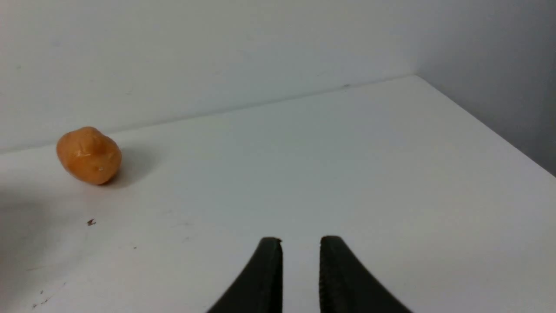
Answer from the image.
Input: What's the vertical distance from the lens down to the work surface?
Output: 247 mm
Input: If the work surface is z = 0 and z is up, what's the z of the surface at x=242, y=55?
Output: 77 mm
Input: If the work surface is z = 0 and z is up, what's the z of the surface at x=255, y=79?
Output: 39 mm
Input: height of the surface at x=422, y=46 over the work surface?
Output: 42 mm
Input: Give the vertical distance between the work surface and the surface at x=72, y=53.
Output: 119 mm
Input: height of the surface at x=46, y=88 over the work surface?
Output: 80 mm
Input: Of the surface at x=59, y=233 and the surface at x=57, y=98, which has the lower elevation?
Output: the surface at x=59, y=233
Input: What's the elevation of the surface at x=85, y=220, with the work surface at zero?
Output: 0 mm
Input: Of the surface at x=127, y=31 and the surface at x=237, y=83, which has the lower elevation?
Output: the surface at x=237, y=83
